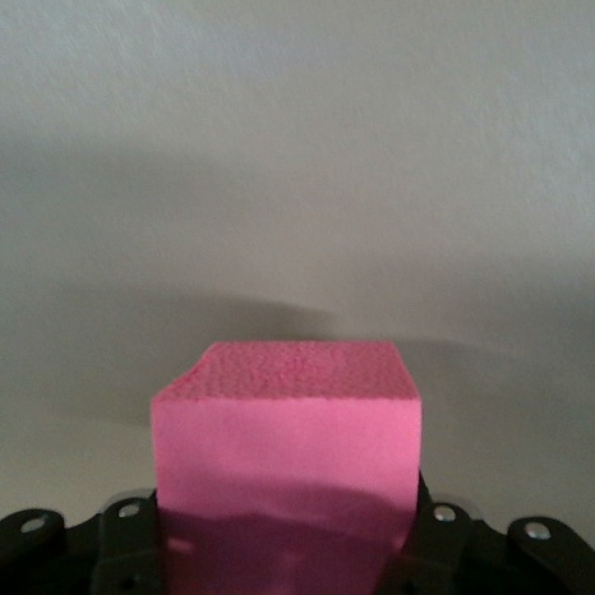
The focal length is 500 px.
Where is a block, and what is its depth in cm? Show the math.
Location: (289, 441)
Endpoints: (156, 468), (418, 468)
Span in the image = 418 - 156 = 262 px
True span ≈ 5.9 cm
Distance = focal length × true span / span in the image = 500 × 5.9 / 262 = 11.3 cm
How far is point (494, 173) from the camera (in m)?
0.193
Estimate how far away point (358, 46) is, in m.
0.182
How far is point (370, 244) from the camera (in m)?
0.202
